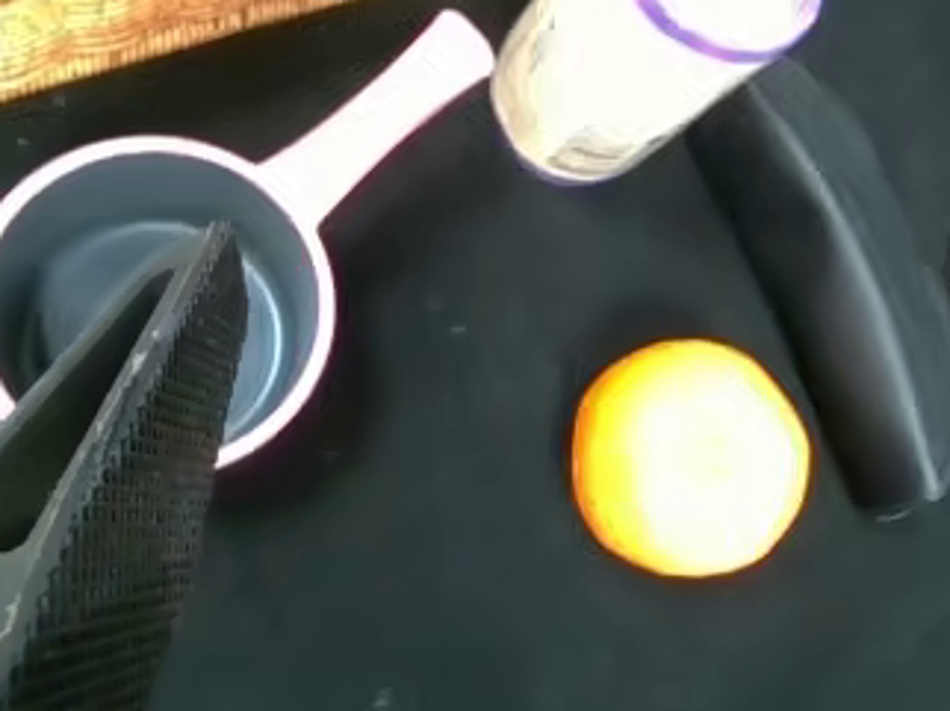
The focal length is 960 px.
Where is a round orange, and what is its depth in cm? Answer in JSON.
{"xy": [691, 449], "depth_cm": 28.3}
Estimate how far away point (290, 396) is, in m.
0.25
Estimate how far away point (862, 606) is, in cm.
33.8
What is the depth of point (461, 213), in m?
0.32
